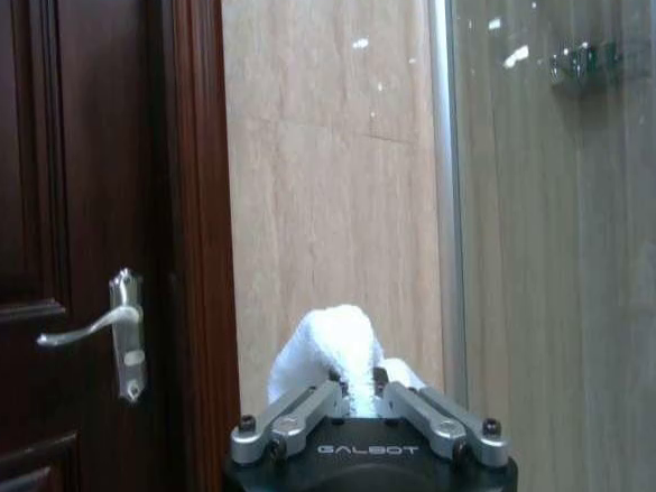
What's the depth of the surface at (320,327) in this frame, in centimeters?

19.9 cm

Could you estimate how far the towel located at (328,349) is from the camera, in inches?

7.5 in

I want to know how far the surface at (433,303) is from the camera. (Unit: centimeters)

80.7 cm

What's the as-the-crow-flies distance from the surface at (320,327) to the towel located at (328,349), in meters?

0.012 m

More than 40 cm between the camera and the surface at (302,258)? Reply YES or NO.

YES

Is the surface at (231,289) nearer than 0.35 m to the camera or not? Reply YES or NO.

NO

